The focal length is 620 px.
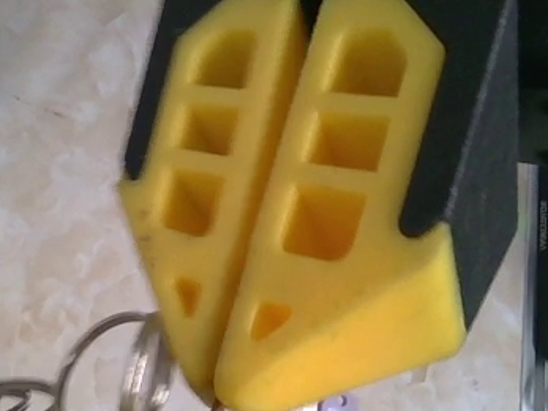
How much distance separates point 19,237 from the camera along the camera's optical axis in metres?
0.306

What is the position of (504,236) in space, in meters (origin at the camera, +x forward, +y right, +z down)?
(0.112, 0.040, 0.005)

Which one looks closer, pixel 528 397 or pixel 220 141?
pixel 220 141

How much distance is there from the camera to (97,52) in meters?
0.378

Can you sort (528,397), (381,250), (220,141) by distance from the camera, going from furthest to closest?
1. (528,397)
2. (220,141)
3. (381,250)

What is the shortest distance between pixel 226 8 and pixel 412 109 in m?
0.036

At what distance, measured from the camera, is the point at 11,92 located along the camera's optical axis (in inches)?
13.44

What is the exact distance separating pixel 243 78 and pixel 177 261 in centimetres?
3.2

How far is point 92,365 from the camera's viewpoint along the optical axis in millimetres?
292

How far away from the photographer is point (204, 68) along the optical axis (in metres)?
0.101

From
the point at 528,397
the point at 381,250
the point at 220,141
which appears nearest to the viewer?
the point at 381,250

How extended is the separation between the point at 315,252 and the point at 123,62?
32.1 centimetres

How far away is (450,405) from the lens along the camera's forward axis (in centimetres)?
36.7

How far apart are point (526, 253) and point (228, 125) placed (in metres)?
0.399

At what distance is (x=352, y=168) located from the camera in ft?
0.302

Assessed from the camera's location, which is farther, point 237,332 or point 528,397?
point 528,397

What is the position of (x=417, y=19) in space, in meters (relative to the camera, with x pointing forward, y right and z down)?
(0.086, 0.019, -0.025)

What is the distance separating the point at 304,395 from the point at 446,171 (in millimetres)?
39

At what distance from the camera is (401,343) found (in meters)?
0.091

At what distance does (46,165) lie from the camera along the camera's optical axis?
330 millimetres

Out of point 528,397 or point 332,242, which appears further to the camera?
point 528,397

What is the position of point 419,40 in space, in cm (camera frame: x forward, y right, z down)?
(8.5, 1.9, -2.2)
